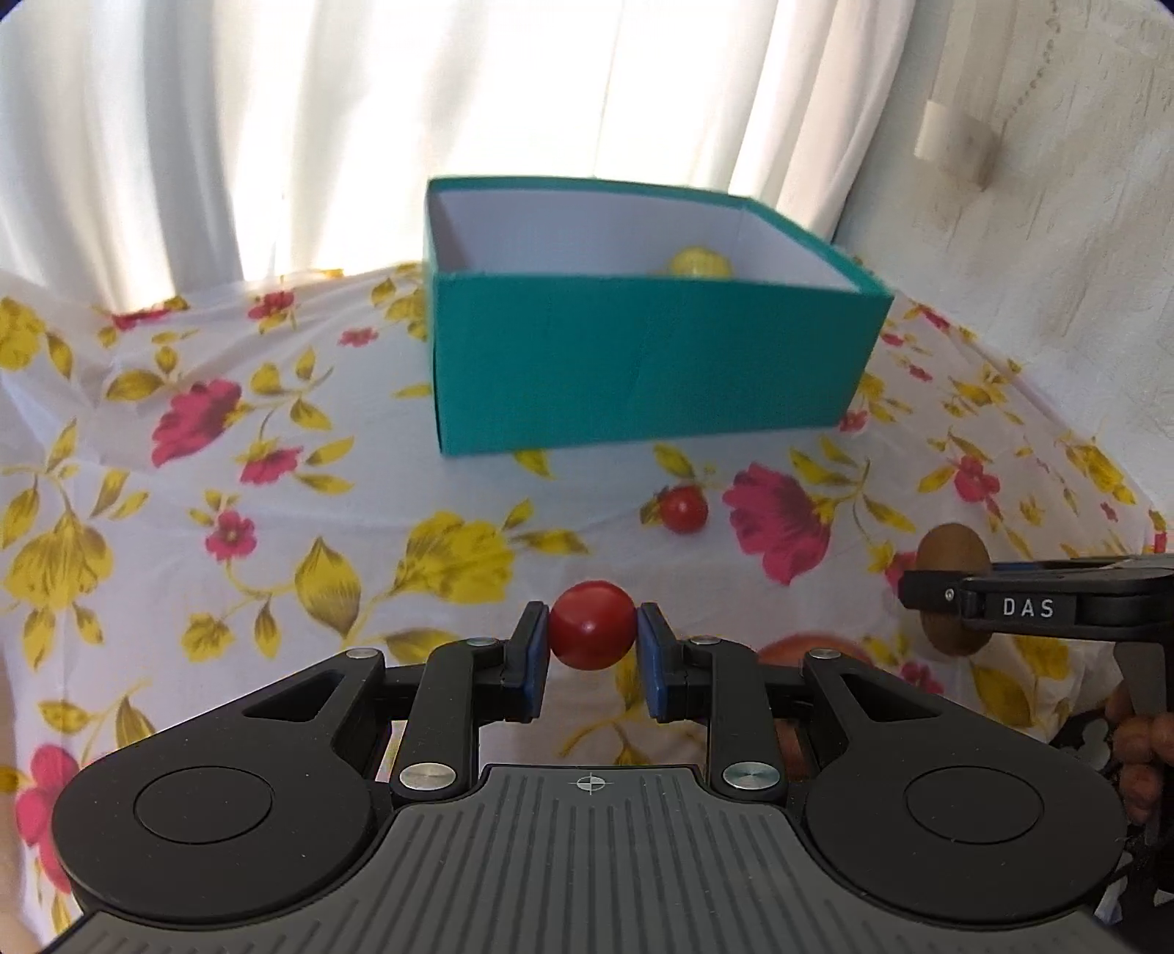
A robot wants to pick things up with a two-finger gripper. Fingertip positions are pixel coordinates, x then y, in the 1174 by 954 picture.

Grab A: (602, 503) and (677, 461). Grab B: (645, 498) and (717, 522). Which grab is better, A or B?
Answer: B

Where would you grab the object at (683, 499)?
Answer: [[635, 508], [723, 526]]

